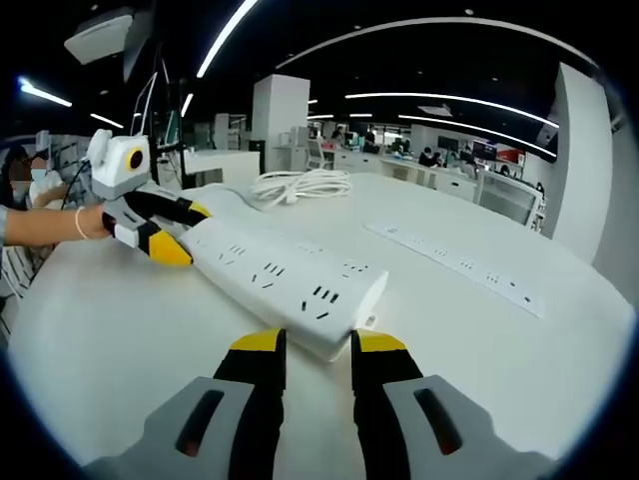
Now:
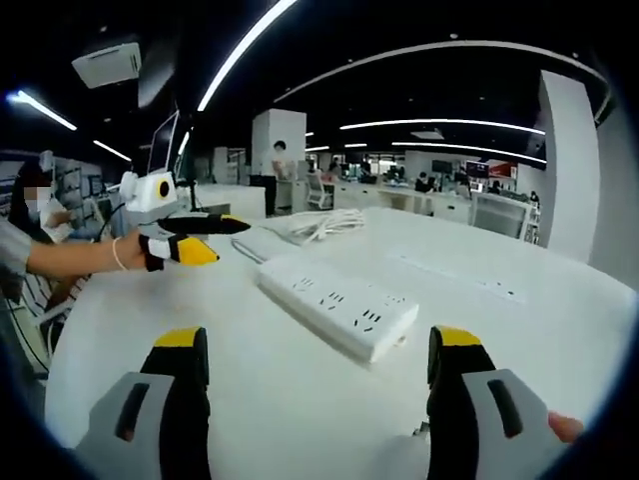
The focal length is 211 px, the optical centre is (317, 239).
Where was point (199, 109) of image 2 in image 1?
[198, 75]
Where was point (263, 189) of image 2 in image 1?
[257, 154]
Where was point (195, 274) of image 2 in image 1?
hidden
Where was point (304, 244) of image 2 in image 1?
[266, 208]
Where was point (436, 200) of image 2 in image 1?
[440, 175]
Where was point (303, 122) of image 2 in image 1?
[306, 89]
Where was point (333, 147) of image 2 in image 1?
[338, 116]
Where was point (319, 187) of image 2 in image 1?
[319, 154]
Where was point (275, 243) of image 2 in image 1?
[233, 207]
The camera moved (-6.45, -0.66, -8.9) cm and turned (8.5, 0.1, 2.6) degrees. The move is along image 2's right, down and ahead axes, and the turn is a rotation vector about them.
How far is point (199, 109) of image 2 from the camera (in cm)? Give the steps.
In image 1: (198, 75)
Lens distortion: too large to triangulate
Depth by eye ≈ 362.4 cm
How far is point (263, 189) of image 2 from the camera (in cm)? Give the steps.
In image 1: (257, 154)
Lens distortion: too large to triangulate
Depth by eye ≈ 224.5 cm
